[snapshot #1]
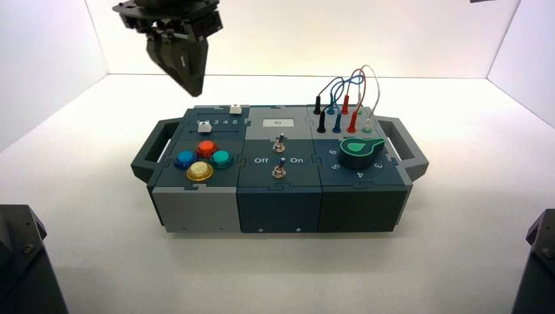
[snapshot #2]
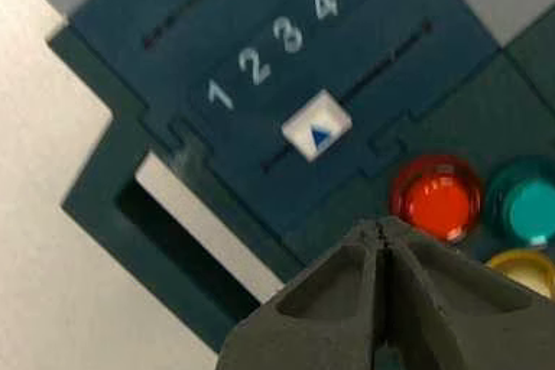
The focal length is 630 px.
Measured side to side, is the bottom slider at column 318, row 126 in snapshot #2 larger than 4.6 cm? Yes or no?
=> no
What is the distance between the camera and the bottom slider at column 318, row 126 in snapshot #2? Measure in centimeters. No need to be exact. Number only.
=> 20
